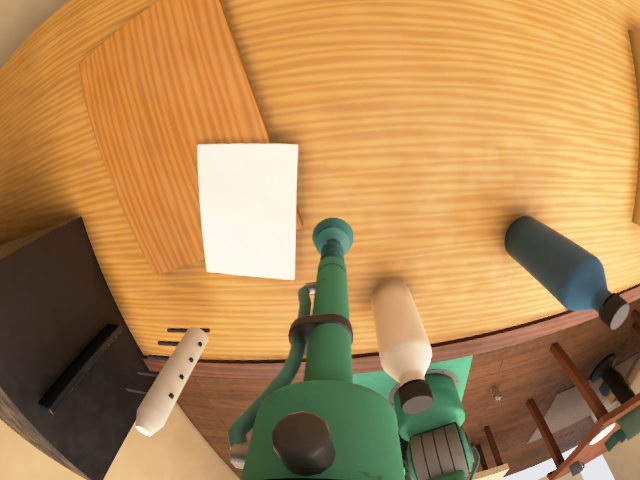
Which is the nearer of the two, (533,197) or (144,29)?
(144,29)

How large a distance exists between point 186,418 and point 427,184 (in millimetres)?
2788

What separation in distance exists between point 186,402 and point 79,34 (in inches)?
100.72

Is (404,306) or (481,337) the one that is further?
(481,337)

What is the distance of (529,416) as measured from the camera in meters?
1.962

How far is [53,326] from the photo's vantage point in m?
0.307

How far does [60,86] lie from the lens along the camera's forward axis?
0.314 metres

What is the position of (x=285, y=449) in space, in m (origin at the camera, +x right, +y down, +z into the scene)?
(-0.006, 0.039, 0.044)

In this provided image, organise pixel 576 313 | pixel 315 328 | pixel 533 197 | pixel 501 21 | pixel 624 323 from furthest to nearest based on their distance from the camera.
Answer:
pixel 624 323 > pixel 576 313 > pixel 533 197 > pixel 501 21 > pixel 315 328

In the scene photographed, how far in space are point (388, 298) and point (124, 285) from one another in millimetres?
460

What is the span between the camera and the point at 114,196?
0.386m

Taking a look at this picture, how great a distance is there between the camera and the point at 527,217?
0.347 m

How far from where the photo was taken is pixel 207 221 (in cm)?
36.7

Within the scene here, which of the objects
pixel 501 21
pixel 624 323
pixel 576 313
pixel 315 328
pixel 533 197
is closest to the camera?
pixel 315 328

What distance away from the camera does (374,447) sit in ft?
0.178

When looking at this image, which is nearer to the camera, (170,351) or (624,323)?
(170,351)

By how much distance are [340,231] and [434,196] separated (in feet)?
0.678

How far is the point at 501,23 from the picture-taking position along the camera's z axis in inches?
10.26

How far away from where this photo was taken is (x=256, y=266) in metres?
0.387

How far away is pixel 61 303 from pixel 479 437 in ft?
10.486

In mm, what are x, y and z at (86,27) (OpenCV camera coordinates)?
(-389, -354, 276)

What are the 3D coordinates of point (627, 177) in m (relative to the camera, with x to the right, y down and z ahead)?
(0.571, -0.116, 0.311)

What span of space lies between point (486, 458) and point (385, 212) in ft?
12.059
